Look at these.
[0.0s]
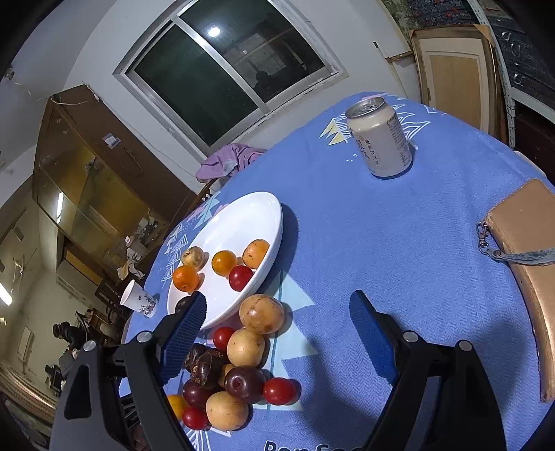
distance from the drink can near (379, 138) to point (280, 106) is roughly 4 feet
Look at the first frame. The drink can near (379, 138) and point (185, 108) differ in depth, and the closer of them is the drink can near (379, 138).
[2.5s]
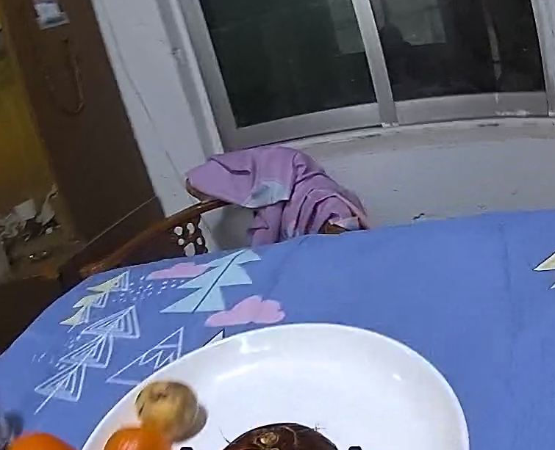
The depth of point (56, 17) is 4 feet.
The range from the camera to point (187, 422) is 1 foot.
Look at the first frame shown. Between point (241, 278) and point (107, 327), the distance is 12 feet.
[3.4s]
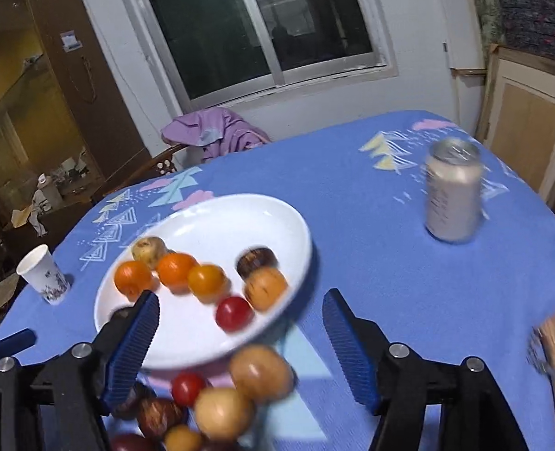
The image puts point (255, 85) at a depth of 4 feet.
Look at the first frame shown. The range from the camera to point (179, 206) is 5 feet.
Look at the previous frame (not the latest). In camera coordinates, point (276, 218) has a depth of 4 feet.
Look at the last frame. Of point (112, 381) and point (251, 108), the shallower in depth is point (112, 381).
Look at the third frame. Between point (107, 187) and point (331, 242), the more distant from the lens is point (107, 187).
